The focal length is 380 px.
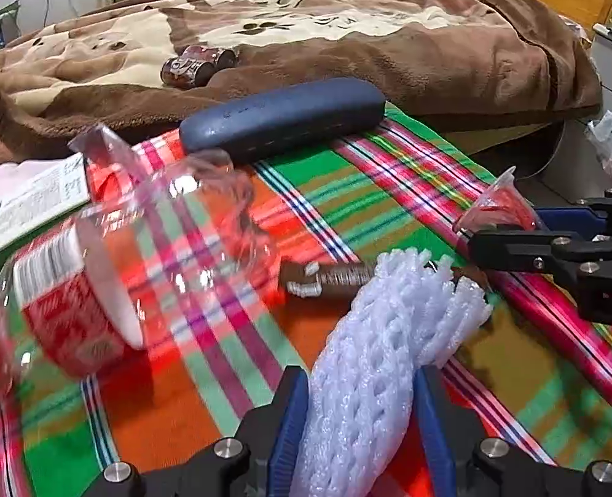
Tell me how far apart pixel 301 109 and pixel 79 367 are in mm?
199

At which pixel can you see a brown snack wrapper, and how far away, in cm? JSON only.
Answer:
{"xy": [328, 279], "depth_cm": 16.0}

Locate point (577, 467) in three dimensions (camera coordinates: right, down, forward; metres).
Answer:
(0.103, 0.085, 0.100)

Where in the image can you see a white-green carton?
(21,217)

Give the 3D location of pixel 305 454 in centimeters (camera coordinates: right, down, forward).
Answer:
(-0.2, 5.4, 9.0)

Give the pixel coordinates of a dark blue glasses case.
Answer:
(282, 122)

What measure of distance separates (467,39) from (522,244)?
66.4 cm

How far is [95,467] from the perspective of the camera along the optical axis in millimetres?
112

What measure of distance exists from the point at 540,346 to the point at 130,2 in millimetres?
1628

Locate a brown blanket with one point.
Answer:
(368,33)

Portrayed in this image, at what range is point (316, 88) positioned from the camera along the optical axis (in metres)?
0.256

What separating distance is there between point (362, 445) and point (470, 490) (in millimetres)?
36

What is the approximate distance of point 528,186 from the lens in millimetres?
1010

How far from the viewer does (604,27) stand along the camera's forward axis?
2.012ft

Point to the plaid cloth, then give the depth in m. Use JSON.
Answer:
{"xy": [61, 438], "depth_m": 0.118}

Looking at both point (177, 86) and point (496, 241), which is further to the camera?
point (177, 86)

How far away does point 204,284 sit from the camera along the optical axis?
169 millimetres

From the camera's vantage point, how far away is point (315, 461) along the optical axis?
0.290ft

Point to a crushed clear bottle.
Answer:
(122, 266)

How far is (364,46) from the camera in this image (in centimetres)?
52.5

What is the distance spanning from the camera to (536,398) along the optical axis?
12.3 centimetres

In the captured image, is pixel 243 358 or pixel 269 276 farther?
pixel 269 276
